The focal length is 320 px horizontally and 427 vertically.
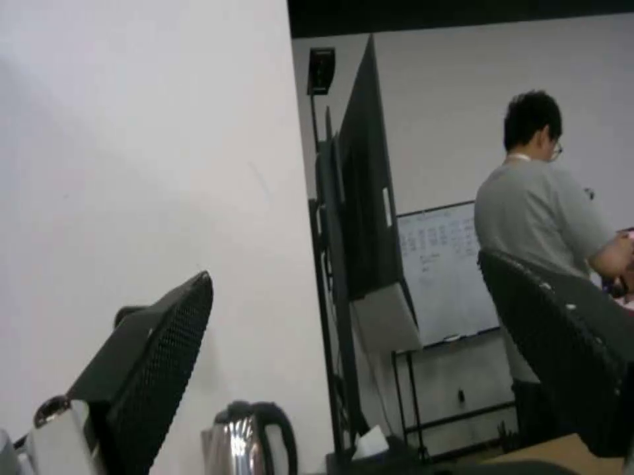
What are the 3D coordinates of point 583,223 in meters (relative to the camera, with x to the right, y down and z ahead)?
(0.926, -0.050, 1.098)

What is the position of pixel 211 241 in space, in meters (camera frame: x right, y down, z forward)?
(-0.288, -0.001, 0.867)

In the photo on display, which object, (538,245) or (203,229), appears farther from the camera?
(538,245)

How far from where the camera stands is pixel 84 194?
2.791 feet

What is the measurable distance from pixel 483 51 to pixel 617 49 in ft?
4.83

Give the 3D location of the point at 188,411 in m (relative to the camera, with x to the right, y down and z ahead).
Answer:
(-0.324, 0.322, 0.802)

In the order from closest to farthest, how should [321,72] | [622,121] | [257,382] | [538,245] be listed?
1. [257,382]
2. [538,245]
3. [321,72]
4. [622,121]

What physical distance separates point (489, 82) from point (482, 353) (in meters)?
2.07

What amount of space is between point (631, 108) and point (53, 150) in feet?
15.65

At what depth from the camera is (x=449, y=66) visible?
328.6cm

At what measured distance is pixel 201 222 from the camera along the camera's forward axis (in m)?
0.87

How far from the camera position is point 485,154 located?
10.391 ft

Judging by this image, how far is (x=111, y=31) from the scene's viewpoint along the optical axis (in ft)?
2.99

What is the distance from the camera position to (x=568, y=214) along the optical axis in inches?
43.71

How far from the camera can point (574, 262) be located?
115.2cm

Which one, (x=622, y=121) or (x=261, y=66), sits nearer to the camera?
(x=261, y=66)

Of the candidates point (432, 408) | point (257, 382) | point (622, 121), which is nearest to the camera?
point (257, 382)

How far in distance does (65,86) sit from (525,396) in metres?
1.80

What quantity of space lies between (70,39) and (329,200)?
2.710 ft

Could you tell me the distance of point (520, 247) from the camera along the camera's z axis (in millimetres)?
1204

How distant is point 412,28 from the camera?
3.29 meters

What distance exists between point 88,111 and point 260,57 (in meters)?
0.49

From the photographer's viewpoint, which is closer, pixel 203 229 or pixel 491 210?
pixel 203 229
